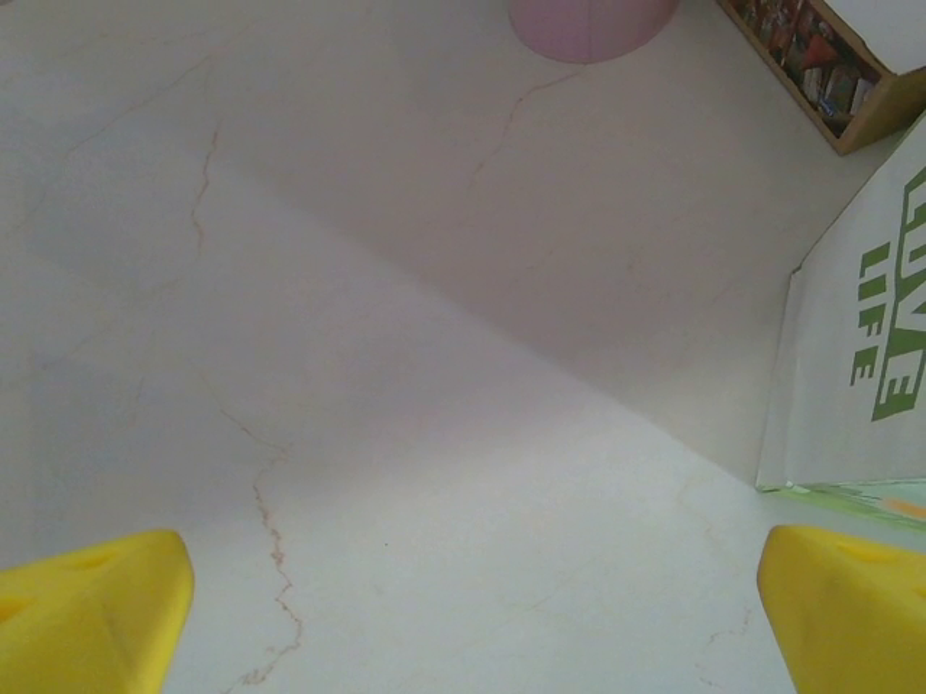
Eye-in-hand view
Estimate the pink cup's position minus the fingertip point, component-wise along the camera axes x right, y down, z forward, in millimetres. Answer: (58, -216, 229)
